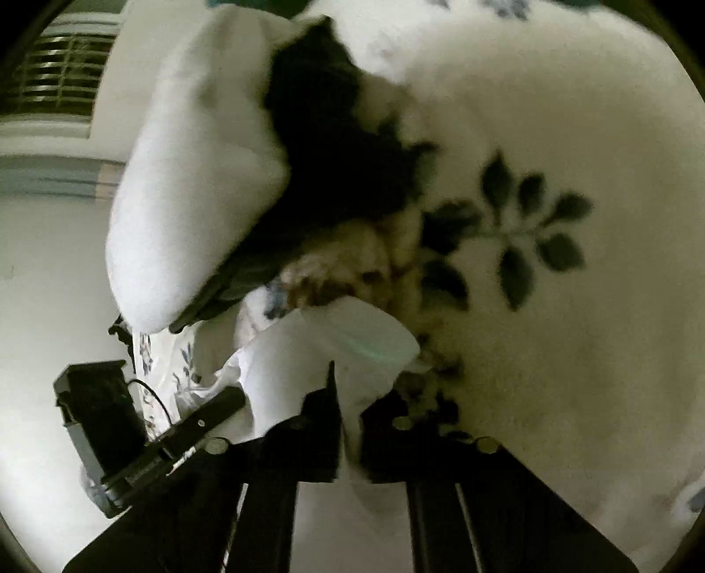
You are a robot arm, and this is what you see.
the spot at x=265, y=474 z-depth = 6.1 centimetres
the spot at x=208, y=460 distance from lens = 6.2 centimetres
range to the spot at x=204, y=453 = 6.5 centimetres
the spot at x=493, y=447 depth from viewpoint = 6.3 centimetres
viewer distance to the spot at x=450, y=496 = 5.2 centimetres
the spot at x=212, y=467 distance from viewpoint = 6.0 centimetres
